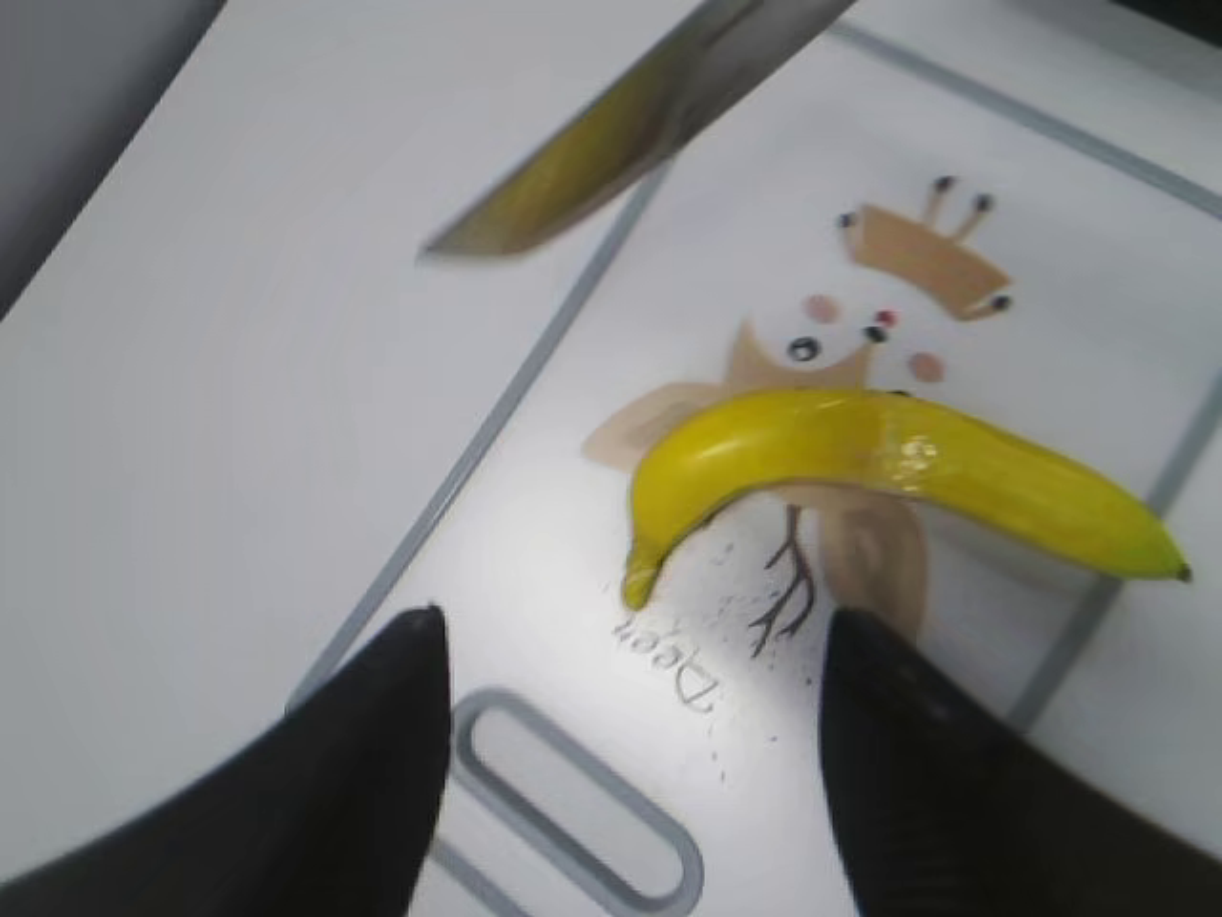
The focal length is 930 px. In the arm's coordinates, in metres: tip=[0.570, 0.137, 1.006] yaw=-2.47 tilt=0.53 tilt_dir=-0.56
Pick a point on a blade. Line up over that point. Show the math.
Blade: at (732, 42)
Spot straight below the gripper: (744, 607)
Error right in the picture ≈ -0.003 m
Error up in the picture ≈ 0.225 m
Picture right, in the arm's axes = (cos(yaw), sin(yaw)) = (cos(-2.47), sin(-2.47)) = (-0.783, -0.622)
Picture up, in the arm's axes = (-sin(yaw), cos(yaw)) = (0.622, -0.783)
Move = error right × picture right + error up × picture up = -0.003 × (-0.783, -0.622) + 0.225 × (0.622, -0.783) = (0.142, -0.174) m
Goal = tip + move = (0.570, 0.137) + (0.142, -0.174) = (0.712, -0.037) m
Length of the move = √(0.142² + (-0.174)²) = 0.225 m
Already lined up (within 0.02 m)? 0.225 ≥ 0.02, so no
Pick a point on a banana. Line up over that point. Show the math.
Banana: at (898, 444)
Spot straight below the gripper: (744, 607)
Error right in the picture ≈ 0.053 m
Error up in the picture ≈ 0.056 m
Picture right, in the arm's axes = (cos(yaw), sin(yaw)) = (cos(-2.47), sin(-2.47)) = (-0.783, -0.622)
Picture up, in the arm's axes = (-sin(yaw), cos(yaw)) = (0.622, -0.783)
Move = error right × picture right + error up × picture up = 0.053 × (-0.783, -0.622) + 0.056 × (0.622, -0.783) = (-0.007, -0.077) m
Goal = tip + move = (0.570, 0.137) + (-0.007, -0.077) = (0.563, 0.060) m
Length of the move = √((-0.007)² + (-0.077)²) = 0.077 m
Already lined up (within 0.02 m)? 0.077 ≥ 0.02, so no
